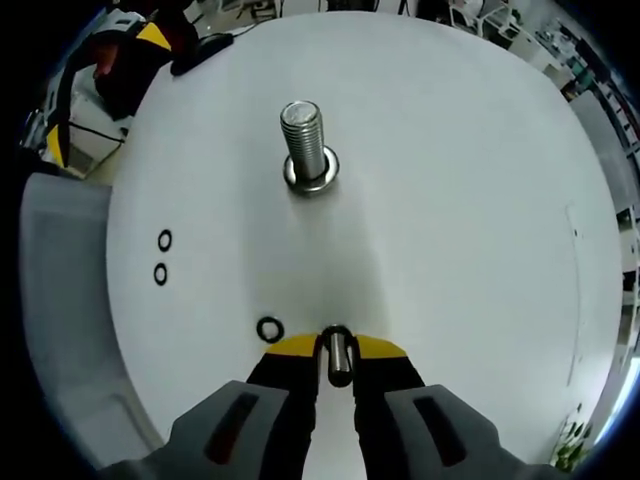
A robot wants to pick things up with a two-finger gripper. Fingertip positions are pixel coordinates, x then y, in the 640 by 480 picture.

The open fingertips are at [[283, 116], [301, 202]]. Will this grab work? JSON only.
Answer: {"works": true}

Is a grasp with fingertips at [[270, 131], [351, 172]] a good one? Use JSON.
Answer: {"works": true}

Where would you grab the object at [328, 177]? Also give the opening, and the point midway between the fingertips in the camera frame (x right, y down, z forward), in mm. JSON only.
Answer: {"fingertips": [[270, 159], [343, 146]], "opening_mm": 41, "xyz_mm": [-12, -51, 108]}

